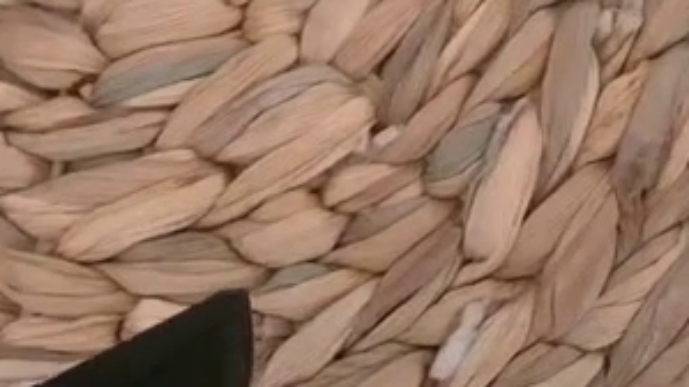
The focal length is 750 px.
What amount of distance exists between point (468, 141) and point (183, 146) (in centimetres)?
6.1

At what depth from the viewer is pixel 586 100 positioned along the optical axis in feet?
0.51

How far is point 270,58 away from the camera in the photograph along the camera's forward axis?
6.53 inches

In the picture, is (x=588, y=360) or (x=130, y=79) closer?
(x=588, y=360)

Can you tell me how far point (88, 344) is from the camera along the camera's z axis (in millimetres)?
162

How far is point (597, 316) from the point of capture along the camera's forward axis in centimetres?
14.9

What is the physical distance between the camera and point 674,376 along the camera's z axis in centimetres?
14.8

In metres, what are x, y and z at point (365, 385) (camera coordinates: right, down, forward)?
(0.005, 0.039, 0.153)

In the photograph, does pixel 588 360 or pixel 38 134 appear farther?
pixel 38 134

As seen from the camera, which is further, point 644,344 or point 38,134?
point 38,134

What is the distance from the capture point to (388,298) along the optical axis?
156mm

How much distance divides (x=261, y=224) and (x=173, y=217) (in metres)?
0.02

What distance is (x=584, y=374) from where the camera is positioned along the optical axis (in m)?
0.15

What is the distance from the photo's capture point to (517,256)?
15.4 cm

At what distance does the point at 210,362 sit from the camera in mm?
92

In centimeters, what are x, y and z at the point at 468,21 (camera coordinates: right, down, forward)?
(2.8, -3.8, 16.2)

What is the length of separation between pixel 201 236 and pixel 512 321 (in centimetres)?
6.8

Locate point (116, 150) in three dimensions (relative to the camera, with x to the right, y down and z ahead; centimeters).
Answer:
(-4.8, -0.9, 17.0)

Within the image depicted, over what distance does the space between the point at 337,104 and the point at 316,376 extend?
0.187ft

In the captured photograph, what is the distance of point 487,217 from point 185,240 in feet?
0.21

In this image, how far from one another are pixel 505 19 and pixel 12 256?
0.382 feet
